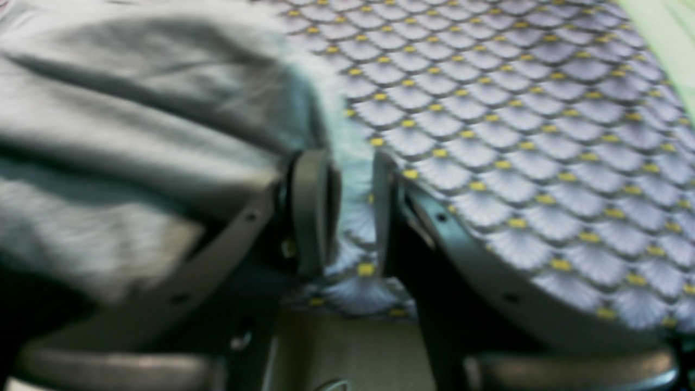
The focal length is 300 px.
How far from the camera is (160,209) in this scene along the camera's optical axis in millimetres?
137

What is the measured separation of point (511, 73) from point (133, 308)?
0.269 m

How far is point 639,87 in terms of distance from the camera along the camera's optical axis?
0.229 m

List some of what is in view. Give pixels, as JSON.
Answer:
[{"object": "shirt", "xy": [108, 108]}]

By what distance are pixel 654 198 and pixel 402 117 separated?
0.525 feet

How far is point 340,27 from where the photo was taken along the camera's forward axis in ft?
0.779

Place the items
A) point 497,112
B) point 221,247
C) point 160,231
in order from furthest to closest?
1. point 497,112
2. point 160,231
3. point 221,247

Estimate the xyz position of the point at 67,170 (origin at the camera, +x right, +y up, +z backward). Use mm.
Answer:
(-129, 12, -136)

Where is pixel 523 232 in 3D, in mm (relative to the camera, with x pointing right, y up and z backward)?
(93, -19, -156)

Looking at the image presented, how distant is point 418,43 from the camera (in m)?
0.239

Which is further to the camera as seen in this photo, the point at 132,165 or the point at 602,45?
the point at 602,45

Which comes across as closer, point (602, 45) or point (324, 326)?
point (324, 326)

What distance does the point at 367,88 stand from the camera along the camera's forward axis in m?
0.206

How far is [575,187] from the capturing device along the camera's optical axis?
0.578 feet

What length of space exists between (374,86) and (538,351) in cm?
19.1

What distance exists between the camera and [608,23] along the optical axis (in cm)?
26.8

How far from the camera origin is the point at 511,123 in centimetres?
20.1
